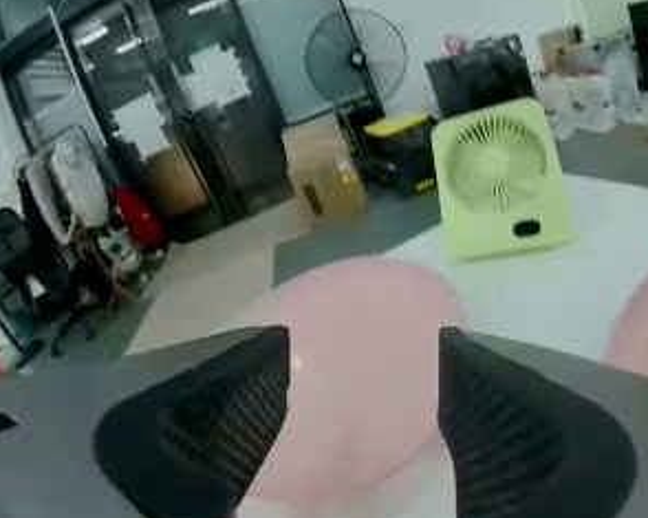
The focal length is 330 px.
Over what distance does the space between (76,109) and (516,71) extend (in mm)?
4505

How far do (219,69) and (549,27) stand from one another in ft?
12.341

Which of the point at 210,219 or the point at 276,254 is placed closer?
the point at 276,254

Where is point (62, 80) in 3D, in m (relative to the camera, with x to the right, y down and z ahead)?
(-3.065, -1.826, 2.985)

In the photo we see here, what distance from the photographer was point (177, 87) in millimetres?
3102

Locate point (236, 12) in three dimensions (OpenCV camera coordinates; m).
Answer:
(-0.955, -2.420, 2.748)

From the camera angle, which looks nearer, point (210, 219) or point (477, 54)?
point (477, 54)

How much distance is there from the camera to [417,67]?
2.860 m

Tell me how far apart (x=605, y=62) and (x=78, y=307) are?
6006 mm

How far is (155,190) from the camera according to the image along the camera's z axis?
3644mm

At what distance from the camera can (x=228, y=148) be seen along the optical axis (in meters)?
3.460

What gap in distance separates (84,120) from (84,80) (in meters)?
0.442

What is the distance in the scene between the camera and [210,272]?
9.748 feet

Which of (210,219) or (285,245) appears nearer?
(285,245)

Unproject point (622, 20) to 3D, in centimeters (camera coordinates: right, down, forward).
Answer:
(394.8, -291.0, 262.8)

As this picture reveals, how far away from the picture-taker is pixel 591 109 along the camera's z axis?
6.973 feet

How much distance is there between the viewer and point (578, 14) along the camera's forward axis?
2.543 m

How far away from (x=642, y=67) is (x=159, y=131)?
6036 millimetres

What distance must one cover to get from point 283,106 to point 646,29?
4.634 meters

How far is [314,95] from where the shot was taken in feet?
10.635

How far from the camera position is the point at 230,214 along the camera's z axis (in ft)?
12.561
